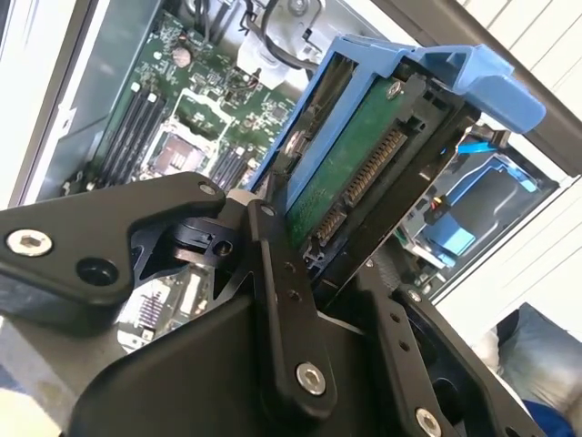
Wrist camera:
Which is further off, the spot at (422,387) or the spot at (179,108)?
the spot at (179,108)
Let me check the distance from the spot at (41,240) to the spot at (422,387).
79mm
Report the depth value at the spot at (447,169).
362mm
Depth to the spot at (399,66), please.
101mm
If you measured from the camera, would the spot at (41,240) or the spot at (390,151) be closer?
the spot at (41,240)
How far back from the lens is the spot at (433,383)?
99mm
